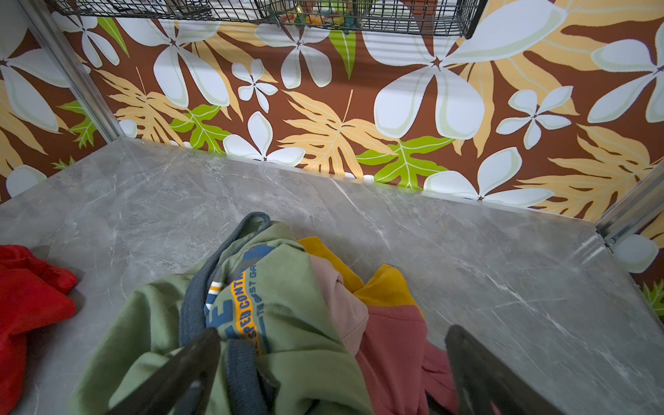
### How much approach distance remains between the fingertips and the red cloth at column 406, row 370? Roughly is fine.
approximately 0.06 metres

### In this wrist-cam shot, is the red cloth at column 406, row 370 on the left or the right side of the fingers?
right

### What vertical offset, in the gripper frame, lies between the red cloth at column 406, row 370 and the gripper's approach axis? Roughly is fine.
0.13 metres down

